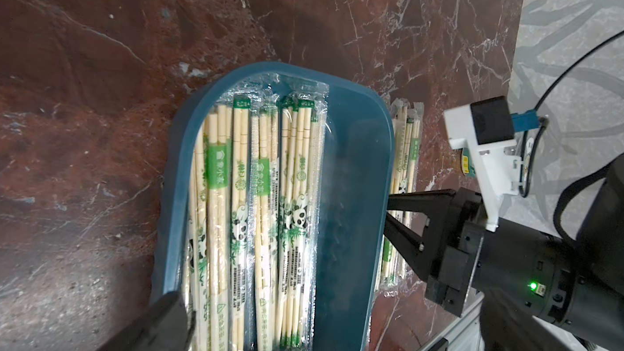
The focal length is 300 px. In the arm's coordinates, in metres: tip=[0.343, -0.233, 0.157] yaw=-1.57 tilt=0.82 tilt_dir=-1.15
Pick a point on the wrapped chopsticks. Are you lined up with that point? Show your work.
Wrapped chopsticks: pixel (240, 194)
Where the gripper would land if lowered vertically: (188, 198)
Offset right in the picture ≈ 0.033 m
Offset up in the picture ≈ -0.005 m
Picture right, in the arm's axes = (cos(yaw), sin(yaw)) = (cos(-1.57), sin(-1.57)) = (0.001, -1.000)
Picture up, in the arm's axes = (-sin(yaw), cos(yaw)) = (1.000, 0.001)
Move = offset right × picture right + offset up × picture up = 0.033 × (0.001, -1.000) + (-0.005) × (1.000, 0.001) = (-0.005, -0.033) m
Goal = tip + move = (0.343, -0.233) + (-0.005, -0.033) = (0.338, -0.266) m
Length of the move = √((-0.005)² + (-0.033)²) = 0.033 m
Lined up (within 0.02 m)? 0.033 ≥ 0.02, so no
